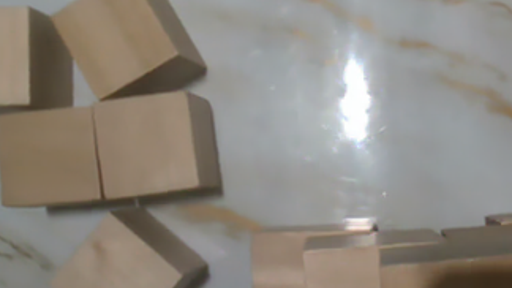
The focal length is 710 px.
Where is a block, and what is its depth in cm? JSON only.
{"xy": [120, 29], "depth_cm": 36.2}
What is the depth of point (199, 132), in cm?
37.5
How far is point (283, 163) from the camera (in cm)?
40.7
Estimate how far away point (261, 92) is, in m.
0.408
